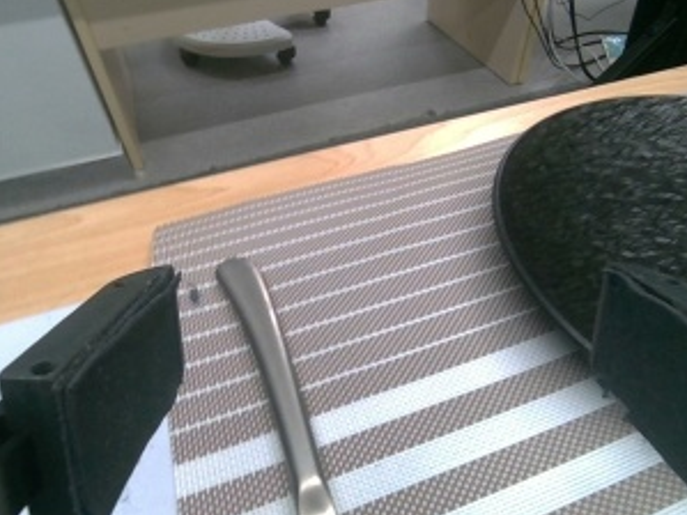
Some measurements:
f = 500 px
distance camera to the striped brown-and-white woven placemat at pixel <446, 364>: 18.9cm.
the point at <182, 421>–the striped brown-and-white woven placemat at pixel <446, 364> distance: 9.9cm.
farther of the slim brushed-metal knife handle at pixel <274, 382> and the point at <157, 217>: The point at <157, 217>.
